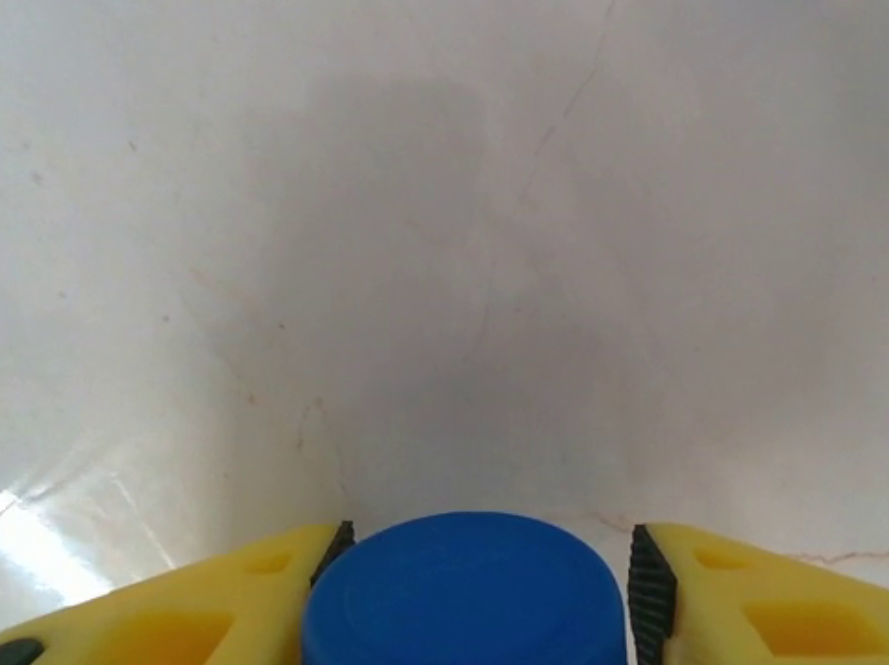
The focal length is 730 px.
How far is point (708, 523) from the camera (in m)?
0.107
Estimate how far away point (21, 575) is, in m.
0.092
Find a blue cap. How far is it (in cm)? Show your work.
Position in the image: (461, 621)
Edge pixels: (304, 622), (623, 622)
Span in the image = 623 - 304 = 319 px
Actual span ≈ 3.0 cm
Depth = focal length · actual span / span in the image = 730 · 3.0 / 319 = 6.9 cm
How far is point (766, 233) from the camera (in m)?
0.100
